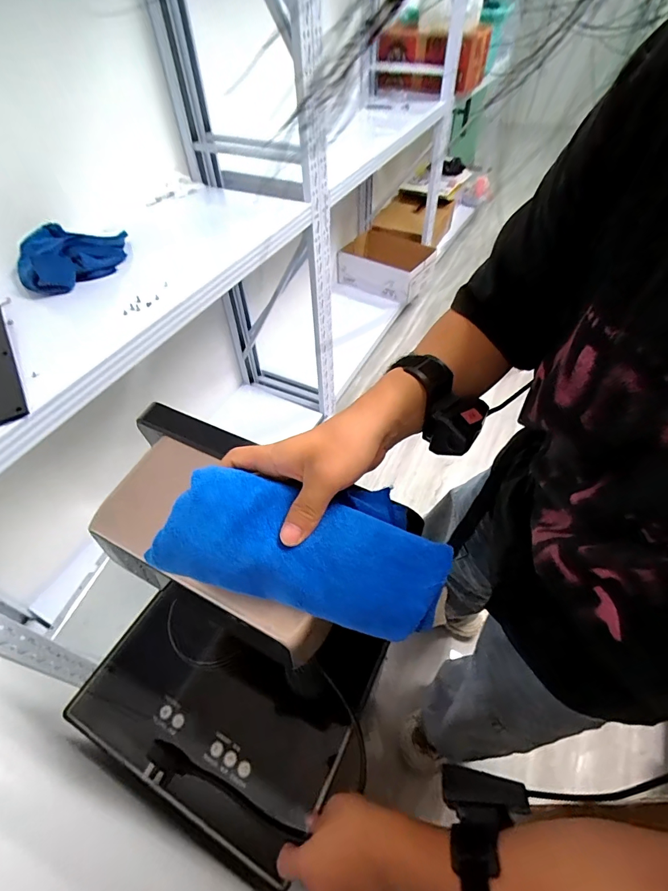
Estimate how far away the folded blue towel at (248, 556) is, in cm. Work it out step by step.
Opposite edges: (175, 501), (445, 583)
Physical span ≈ 20.8 cm
Span in the image = √((445 - 175)² + (583 - 501)²) = 282 px
Focal length ≈ 410 px
Distance = focal length · physical span / span in the image = 410 · 20.8 / 282 = 30.2 cm
